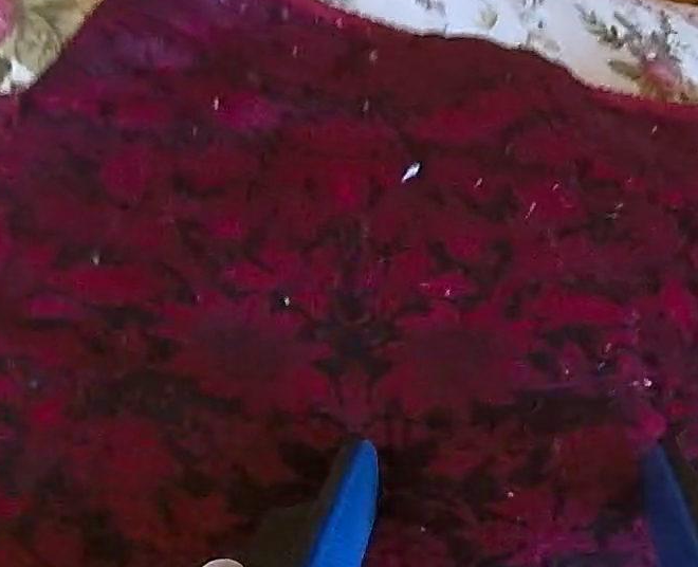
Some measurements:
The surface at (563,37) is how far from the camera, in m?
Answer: 0.353 m
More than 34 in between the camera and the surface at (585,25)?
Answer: Nope
